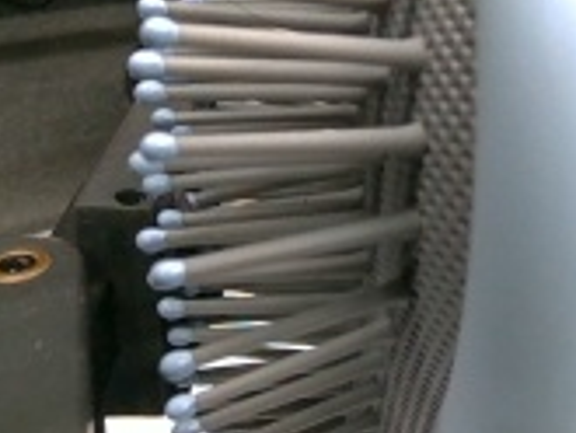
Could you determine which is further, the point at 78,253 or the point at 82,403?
the point at 78,253

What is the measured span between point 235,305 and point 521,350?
1.25 inches

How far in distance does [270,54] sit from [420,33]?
15mm

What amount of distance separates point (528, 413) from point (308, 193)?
0.105ft

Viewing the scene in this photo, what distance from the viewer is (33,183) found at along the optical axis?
1.457m

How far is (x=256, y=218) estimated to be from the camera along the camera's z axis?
3.26 inches

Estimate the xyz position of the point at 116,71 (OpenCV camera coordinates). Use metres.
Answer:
(-0.399, -0.341, 1.769)

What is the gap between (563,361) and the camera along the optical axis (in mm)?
62

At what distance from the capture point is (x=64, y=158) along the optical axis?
1.518 metres

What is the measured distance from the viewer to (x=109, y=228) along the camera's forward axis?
87 millimetres

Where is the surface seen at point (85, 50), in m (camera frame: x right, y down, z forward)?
(-0.486, -0.401, 1.815)

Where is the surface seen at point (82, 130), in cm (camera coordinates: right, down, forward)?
(-42.7, -18.0, 158.6)

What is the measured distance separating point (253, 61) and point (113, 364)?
0.040m

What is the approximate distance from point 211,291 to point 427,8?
0.037 meters

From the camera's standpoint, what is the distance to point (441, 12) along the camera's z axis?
69 mm

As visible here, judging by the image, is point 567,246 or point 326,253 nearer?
point 567,246

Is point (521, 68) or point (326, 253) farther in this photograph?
point (326, 253)

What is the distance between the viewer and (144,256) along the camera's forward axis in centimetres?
8.7

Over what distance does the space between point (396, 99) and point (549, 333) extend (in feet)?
0.090

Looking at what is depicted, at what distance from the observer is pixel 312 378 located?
0.275 ft

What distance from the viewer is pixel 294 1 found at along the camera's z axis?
0.080 m
